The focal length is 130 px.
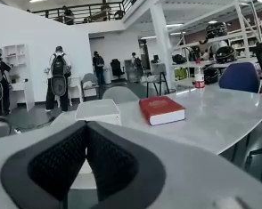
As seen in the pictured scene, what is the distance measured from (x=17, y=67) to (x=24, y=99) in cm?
100.0

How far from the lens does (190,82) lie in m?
3.031

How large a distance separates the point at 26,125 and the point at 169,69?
337.2 cm

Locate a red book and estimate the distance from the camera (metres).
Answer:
(162, 110), 0.691 metres

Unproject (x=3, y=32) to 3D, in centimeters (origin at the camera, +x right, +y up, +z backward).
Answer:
(-353.9, 178.4, -226.3)

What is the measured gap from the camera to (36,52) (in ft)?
9.399

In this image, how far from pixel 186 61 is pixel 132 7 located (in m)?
2.483

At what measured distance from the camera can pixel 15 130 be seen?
75.39 inches

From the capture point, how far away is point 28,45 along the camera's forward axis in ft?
8.867

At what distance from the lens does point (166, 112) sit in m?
0.653

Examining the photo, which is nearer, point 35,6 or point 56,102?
point 56,102

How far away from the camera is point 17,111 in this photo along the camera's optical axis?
2807 millimetres

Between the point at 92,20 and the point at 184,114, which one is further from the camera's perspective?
the point at 92,20

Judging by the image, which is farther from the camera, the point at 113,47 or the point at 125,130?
the point at 113,47

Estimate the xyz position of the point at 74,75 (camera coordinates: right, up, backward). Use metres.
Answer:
(-1.550, 0.736, -3.477)

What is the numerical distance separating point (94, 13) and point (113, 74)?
2.689m

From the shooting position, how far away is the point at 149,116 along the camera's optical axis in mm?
657

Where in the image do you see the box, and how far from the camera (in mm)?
[98, 111], 646 mm

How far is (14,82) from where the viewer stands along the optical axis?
288.4 centimetres
